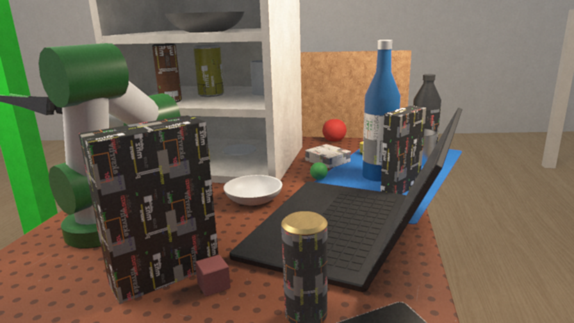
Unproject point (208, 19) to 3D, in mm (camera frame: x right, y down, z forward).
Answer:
(-164, -297, 877)

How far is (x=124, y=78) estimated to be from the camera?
0.634 metres

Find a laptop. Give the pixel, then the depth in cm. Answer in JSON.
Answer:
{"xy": [348, 223], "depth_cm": 72.9}

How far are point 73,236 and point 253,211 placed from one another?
0.313m

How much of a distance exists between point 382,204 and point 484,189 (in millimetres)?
2134

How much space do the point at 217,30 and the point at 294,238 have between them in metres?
0.613

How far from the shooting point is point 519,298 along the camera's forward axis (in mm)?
1634

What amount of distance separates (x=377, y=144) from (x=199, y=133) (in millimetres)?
465

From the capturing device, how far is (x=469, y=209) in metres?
2.377

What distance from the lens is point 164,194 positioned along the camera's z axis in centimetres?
55.8

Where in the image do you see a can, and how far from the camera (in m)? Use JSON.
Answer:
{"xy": [209, 70], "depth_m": 1.019}

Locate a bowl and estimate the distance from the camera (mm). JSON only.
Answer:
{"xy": [253, 189], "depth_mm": 903}

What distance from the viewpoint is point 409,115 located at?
0.819 m

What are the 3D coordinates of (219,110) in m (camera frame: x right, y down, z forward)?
(-0.146, -0.110, 0.906)

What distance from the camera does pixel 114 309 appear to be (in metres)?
0.550

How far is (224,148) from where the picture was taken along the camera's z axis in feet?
3.758

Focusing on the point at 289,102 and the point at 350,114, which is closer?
the point at 289,102

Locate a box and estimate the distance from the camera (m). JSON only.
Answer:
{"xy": [151, 202], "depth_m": 0.550}

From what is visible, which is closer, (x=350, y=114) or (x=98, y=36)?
(x=98, y=36)

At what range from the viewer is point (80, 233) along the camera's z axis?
0.688 metres

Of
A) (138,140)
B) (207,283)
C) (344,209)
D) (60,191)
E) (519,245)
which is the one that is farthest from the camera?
(519,245)
